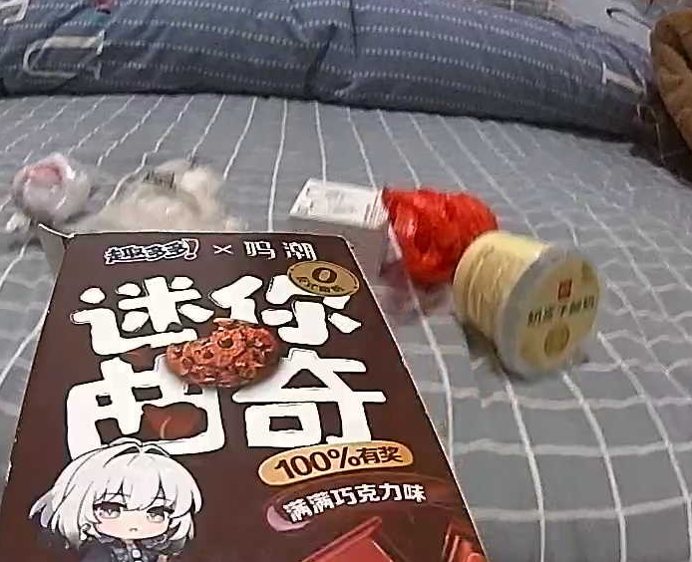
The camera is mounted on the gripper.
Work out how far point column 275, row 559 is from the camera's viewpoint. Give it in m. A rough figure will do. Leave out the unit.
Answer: 0.09
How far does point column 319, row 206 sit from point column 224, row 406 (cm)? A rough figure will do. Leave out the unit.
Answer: 34
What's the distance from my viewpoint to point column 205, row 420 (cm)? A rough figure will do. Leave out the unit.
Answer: 12
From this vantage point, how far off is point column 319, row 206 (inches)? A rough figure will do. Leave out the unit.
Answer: 18
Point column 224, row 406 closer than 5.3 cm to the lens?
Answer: no
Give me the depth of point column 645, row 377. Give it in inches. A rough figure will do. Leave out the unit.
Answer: 15
